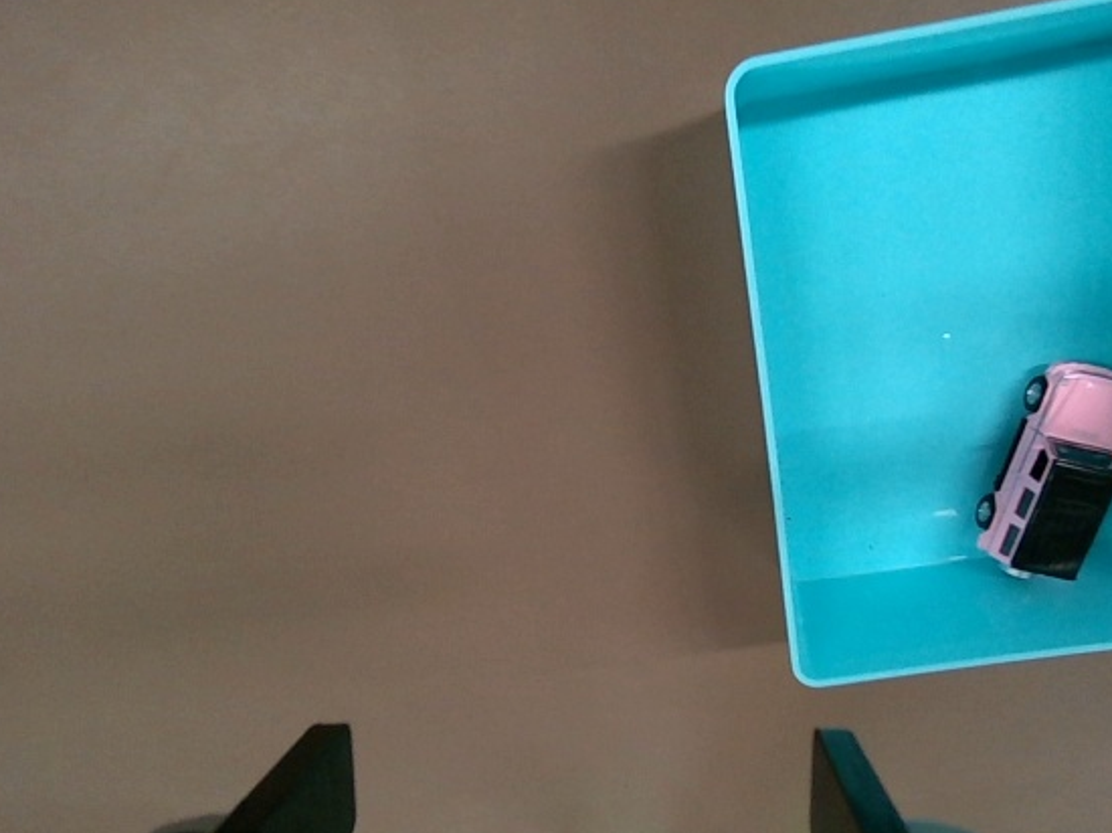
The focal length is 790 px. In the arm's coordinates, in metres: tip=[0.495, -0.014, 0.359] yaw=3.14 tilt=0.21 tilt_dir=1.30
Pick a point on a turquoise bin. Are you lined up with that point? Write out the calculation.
Turquoise bin: pixel (989, 197)
Spot straight below the gripper: (646, 397)
Gap right in the picture ≈ 0.185 m
Gap up in the picture ≈ 0.109 m
Picture right, in the arm's axes = (cos(yaw), sin(yaw)) = (cos(3.14), sin(3.14)) = (-1.000, 0.002)
Picture up, in the arm's axes = (-sin(yaw), cos(yaw)) = (-0.002, -1.000)
Move = gap right × picture right + gap up × picture up = 0.185 × (-1.000, 0.002) + 0.109 × (-0.002, -1.000) = (-0.185, -0.109) m
Target = tip + move = (0.495, -0.014) + (-0.185, -0.109) = (0.310, -0.123) m
Distance to move = √((-0.185)² + (-0.109)²) = 0.215 m
Lined up (within 0.02 m)? 0.215 ≥ 0.02, so no
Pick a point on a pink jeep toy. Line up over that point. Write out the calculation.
Pink jeep toy: pixel (1062, 474)
Spot straight below the gripper: (646, 397)
Gap right in the picture ≈ 0.220 m
Gap up in the picture ≈ -0.029 m
Picture right, in the arm's axes = (cos(yaw), sin(yaw)) = (cos(3.14), sin(3.14)) = (-1.000, 0.002)
Picture up, in the arm's axes = (-sin(yaw), cos(yaw)) = (-0.002, -1.000)
Move = gap right × picture right + gap up × picture up = 0.220 × (-1.000, 0.002) + (-0.029) × (-0.002, -1.000) = (-0.220, 0.029) m
Target = tip + move = (0.495, -0.014) + (-0.220, 0.029) = (0.275, 0.015) m
Distance to move = √((-0.220)² + 0.029²) = 0.222 m
Already lined up (within 0.02 m)? 0.222 ≥ 0.02, so no
